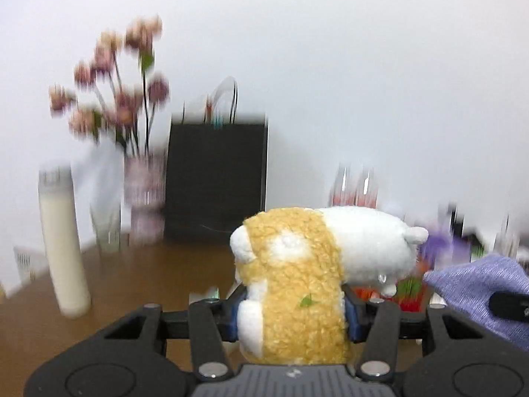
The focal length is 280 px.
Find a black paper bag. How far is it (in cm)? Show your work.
Location: (215, 164)
Opposite edges: (213, 242), (217, 125)
Size in pixels = √((217 - 213)² + (242 - 125)²) = 117 px
Real size ≈ 28.8 cm
Depth = focal length · real size / size in pixels = 280 · 28.8 / 117 = 68.9 cm
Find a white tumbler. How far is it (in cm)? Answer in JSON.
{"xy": [77, 290], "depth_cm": 32.7}
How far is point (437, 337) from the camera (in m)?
0.071
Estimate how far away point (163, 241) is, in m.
0.699
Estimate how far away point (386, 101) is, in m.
0.713
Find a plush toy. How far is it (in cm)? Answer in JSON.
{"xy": [296, 257], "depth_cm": 13.1}
